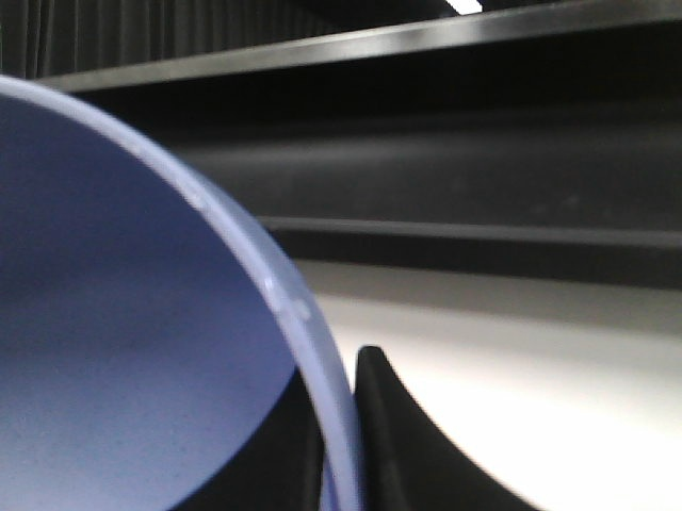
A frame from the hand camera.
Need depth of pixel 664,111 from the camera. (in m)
The camera is 0.291 meters from pixel 664,111.
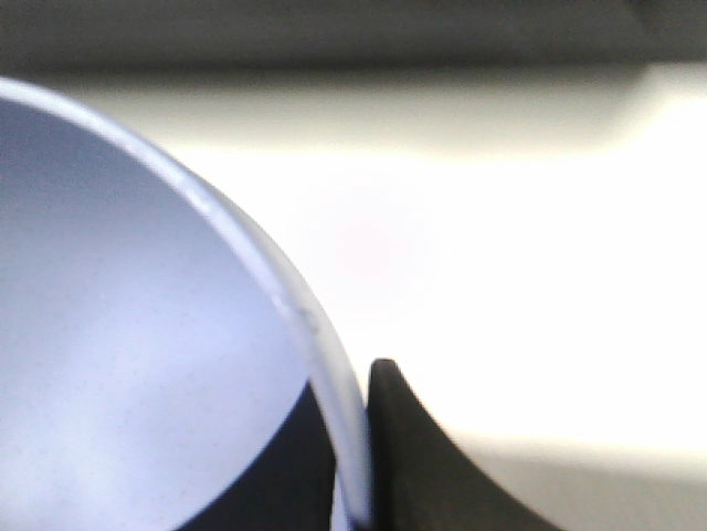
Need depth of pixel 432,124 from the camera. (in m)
The camera is 0.325 meters from pixel 432,124.
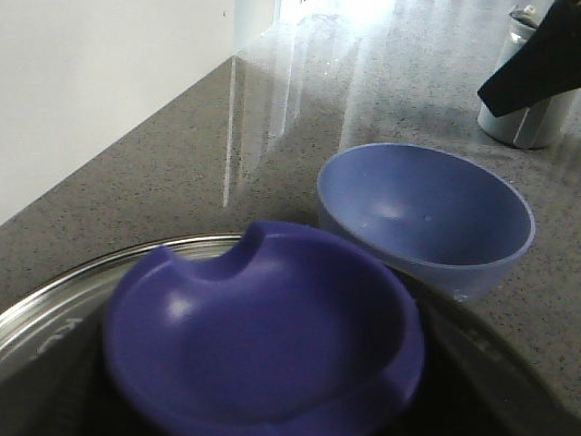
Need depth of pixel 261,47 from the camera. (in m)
The camera is 0.775 meters from pixel 261,47.
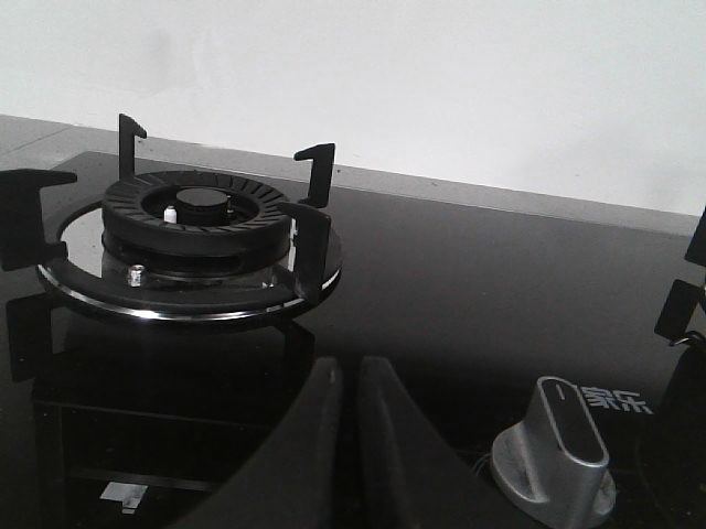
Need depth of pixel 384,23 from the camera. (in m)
The camera is 0.545 meters from pixel 384,23.
